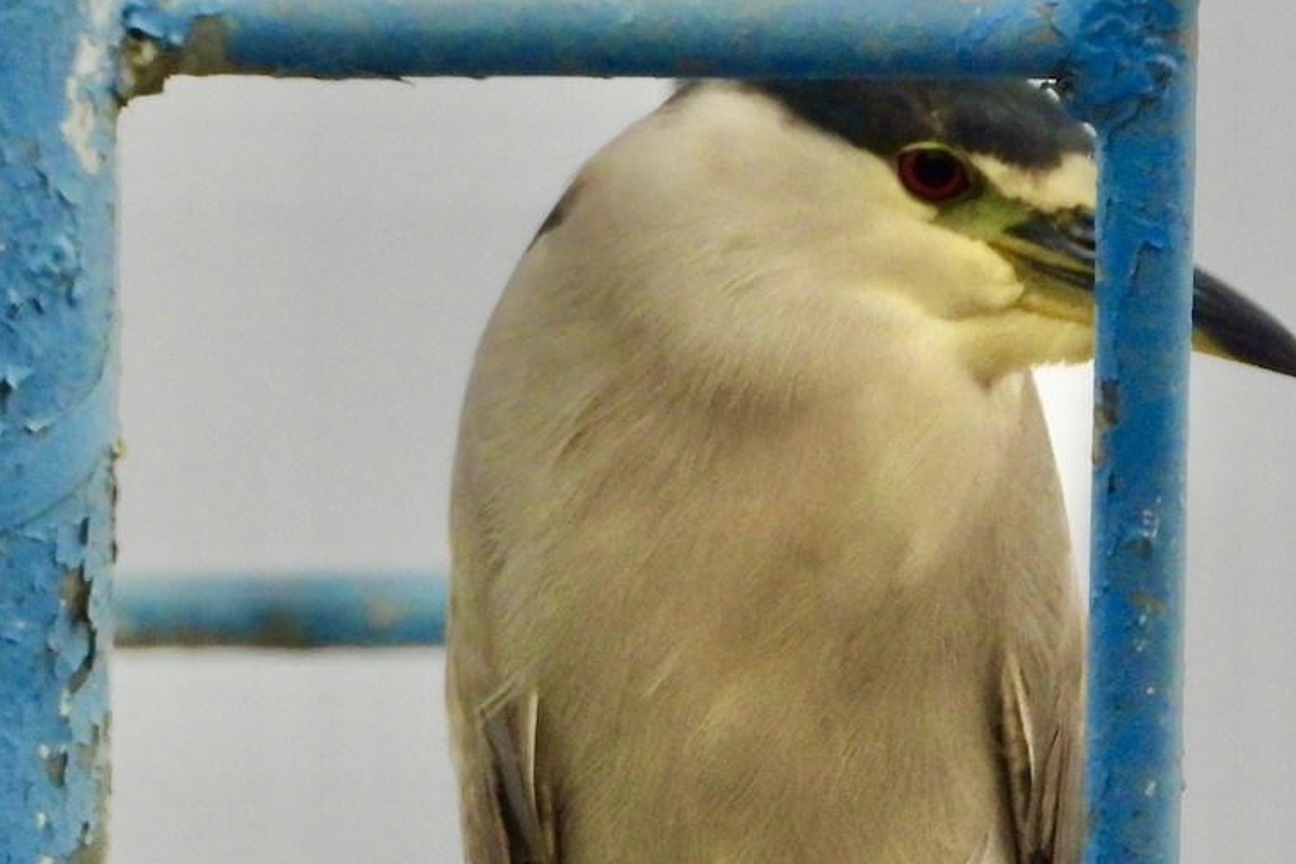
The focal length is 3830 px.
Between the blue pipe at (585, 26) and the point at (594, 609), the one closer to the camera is the blue pipe at (585, 26).
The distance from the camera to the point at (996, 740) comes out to 137cm.
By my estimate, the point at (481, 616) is 136cm from the camera.
